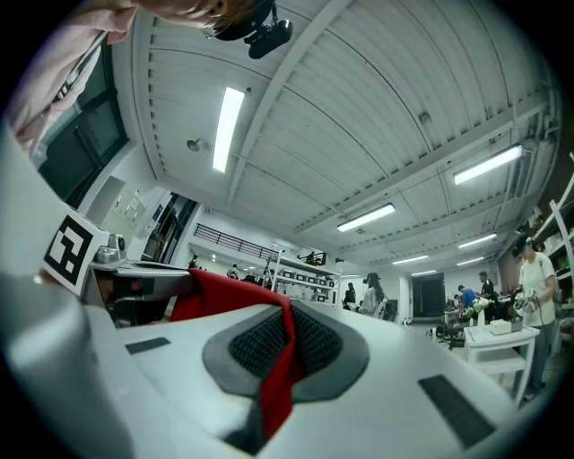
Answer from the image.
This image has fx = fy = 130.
Prompt: Of pixel (x=355, y=238) and pixel (x=261, y=105), which one is farther from the camera?
A: pixel (x=355, y=238) B: pixel (x=261, y=105)
Response: A: pixel (x=355, y=238)

Prompt: What's the camera depth reading for pixel (x=200, y=211)?
A: 26.59 m B: 5.69 m C: 12.31 m
Response: B: 5.69 m

Prompt: Find the distance between pixel (x=350, y=212) and the camera.
A: 2.78 m B: 5.51 m
Response: A: 2.78 m

Prompt: Report the depth value at pixel (x=210, y=211).
A: 2.95 m B: 1.51 m C: 0.78 m D: 5.73 m
Response: D: 5.73 m

Prompt: Is pixel (x=310, y=151) less than 0.8 m out from the lens?
A: No B: Yes
Response: A: No

Prompt: Depth reading at pixel (x=236, y=257)?
A: 5.82 m B: 2.66 m C: 27.85 m D: 12.73 m
Response: A: 5.82 m

